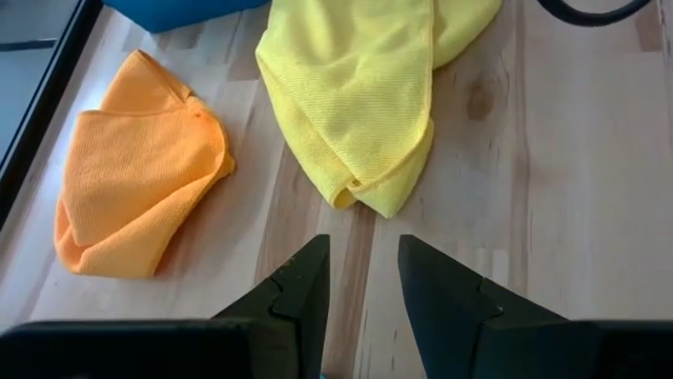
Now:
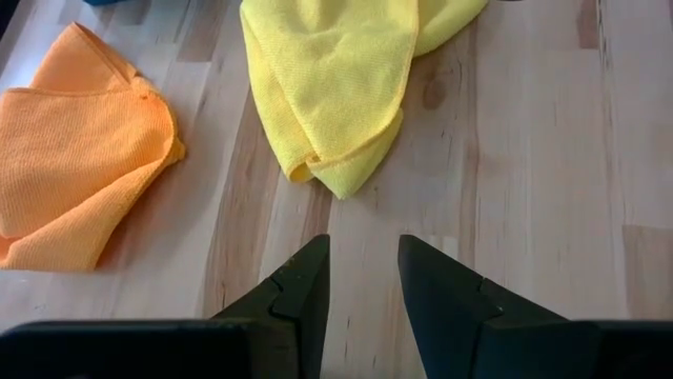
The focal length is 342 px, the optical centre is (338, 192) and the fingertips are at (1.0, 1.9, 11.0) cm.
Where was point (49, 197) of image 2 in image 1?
[116, 209]
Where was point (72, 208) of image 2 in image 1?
[134, 219]
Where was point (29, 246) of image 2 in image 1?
[98, 254]
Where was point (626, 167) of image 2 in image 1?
out of view
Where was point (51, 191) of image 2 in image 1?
[117, 203]
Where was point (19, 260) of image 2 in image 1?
[89, 266]
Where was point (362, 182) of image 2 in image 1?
[406, 197]
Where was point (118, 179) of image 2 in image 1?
[174, 192]
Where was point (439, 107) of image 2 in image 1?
[486, 117]
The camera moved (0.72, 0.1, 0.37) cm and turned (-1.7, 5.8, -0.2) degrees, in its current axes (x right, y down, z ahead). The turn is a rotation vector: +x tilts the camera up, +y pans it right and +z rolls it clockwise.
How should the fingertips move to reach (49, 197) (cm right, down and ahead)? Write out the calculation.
Match in image 1: (116, 209)
Lens distortion: small
Without the rotation = (116, 209) rotated by (1.7, -5.8, 0.2) degrees = (63, 199)
Parallax in x = 63 − 49 = 14 px
Pixels from centre = 63 − 338 = -275 px
Depth = (focal length × move right − pixels from centre × move ahead) ÷ parallax = (342 × 0.72 − (-275) × 0.37) ÷ 14 = (246.24 − (-101.75)) ÷ 14 = 347.99 ÷ 14 = 24.9 cm
Right of the camera ≈ -21.4 cm
Down from the camera ≈ 0.4 cm
Offset = (right, down, depth) − fingertips = (-21.4, 0.4, 24.9) − (1.0, 1.9, 11.0) = (-22.4, -1.5, 13.9) cm
Between the fingers? no
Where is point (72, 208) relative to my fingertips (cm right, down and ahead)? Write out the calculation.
Match in image 1: (134, 219)
Lens distortion: small, but there's too little parallax to triangulate reliably
Estimated depth ≈ 24.7 cm
Right of the camera ≈ -19.6 cm
Down from the camera ≈ 1.2 cm
Offset = (right, down, depth) − fingertips = (-19.6, 1.2, 24.7) − (1.0, 1.9, 11.0) = (-20.6, -0.7, 13.7) cm
Between the fingers? no
